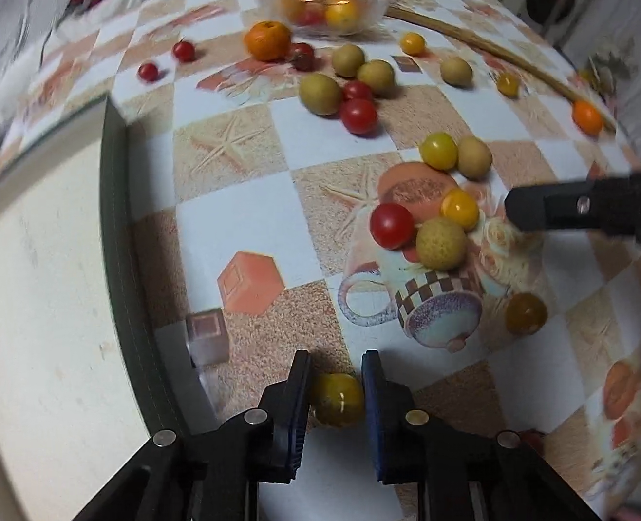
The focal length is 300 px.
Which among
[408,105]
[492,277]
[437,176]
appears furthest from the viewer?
[408,105]

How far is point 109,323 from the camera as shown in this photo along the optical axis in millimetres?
124

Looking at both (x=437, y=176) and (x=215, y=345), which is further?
(x=437, y=176)

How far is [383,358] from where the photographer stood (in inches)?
5.07

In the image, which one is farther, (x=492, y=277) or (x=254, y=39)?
(x=254, y=39)

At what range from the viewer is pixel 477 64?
220mm

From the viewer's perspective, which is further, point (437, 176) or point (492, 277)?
point (437, 176)

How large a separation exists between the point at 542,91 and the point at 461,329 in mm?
291

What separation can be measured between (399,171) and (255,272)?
0.321ft

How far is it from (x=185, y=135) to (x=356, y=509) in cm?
23.1

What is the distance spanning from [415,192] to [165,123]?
172 millimetres

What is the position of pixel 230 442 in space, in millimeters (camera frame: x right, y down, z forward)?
(-24, 45, 63)

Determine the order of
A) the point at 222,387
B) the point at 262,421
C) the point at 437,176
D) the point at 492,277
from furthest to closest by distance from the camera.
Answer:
the point at 437,176 > the point at 492,277 > the point at 222,387 > the point at 262,421

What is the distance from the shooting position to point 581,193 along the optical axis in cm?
6.9

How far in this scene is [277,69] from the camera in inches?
7.66

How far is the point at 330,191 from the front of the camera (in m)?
0.16

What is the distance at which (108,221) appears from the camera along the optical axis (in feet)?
0.38

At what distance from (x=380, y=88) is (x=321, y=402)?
18.7 cm

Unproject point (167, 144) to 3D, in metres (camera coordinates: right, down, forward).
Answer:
(-0.100, -0.077, 0.167)

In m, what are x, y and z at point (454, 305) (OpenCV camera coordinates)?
(0.067, 0.022, 0.138)

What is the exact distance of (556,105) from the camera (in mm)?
216

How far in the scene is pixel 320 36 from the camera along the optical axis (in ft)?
0.71

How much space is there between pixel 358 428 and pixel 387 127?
6.76 inches
